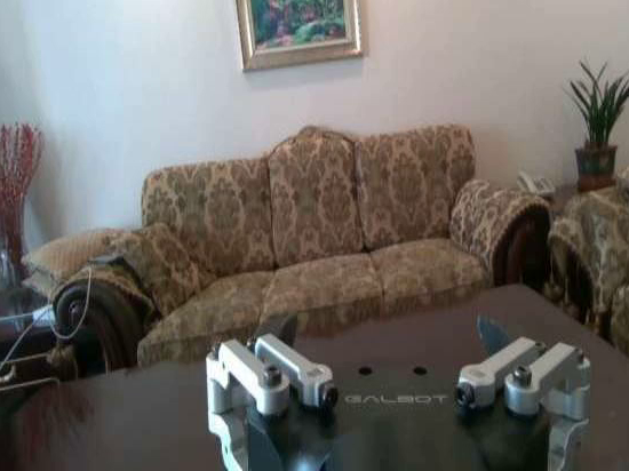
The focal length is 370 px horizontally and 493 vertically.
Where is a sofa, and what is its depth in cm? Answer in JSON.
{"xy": [327, 241], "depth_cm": 227.5}
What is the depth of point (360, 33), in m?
2.536
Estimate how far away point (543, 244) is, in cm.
181.9
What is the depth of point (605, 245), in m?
1.503
